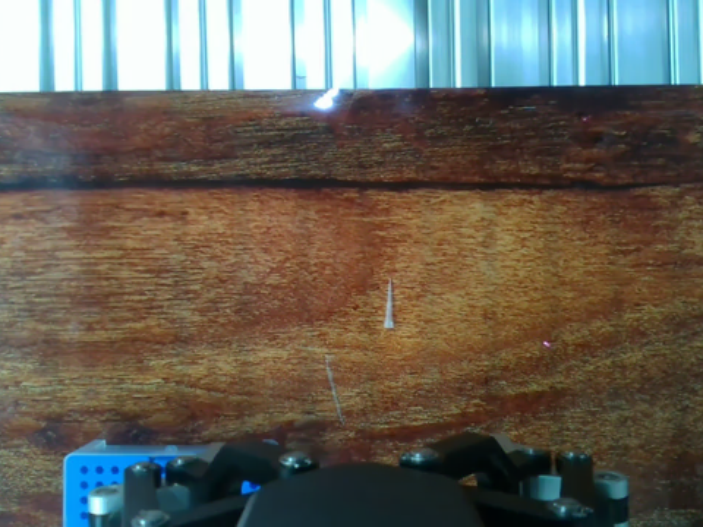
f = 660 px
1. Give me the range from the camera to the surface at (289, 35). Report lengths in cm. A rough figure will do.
Around 43 centimetres.
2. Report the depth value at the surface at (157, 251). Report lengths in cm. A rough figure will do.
Around 43 centimetres.
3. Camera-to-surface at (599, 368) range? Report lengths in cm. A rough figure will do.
Around 43 centimetres.
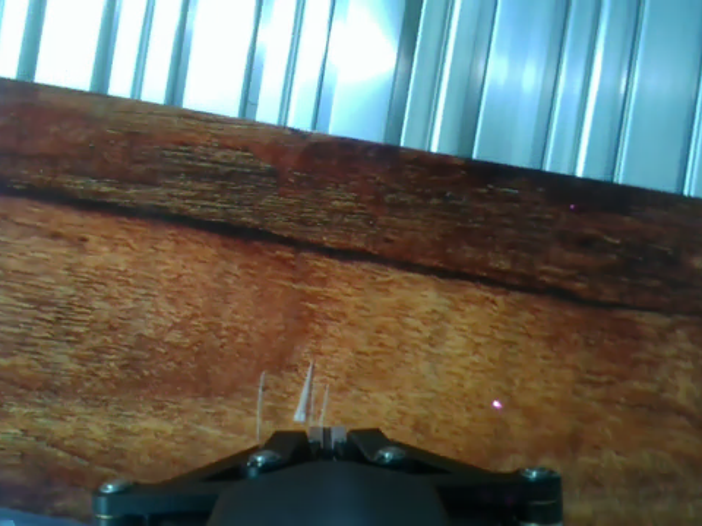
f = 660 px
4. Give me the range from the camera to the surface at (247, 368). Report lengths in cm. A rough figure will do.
Around 36 centimetres.
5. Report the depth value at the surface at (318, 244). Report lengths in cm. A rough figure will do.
Around 36 centimetres.
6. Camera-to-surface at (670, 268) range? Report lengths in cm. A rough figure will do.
Around 36 centimetres.
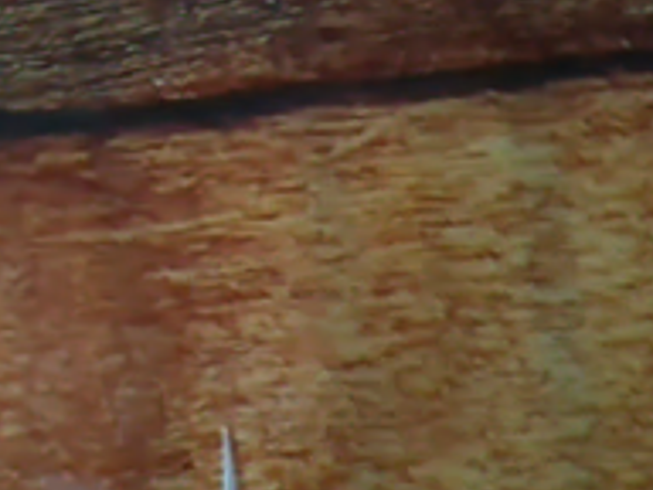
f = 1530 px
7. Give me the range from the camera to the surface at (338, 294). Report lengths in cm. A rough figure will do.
Around 29 centimetres.
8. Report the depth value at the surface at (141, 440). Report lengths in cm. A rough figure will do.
Around 29 centimetres.
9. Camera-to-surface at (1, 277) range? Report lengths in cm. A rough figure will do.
Around 29 centimetres.
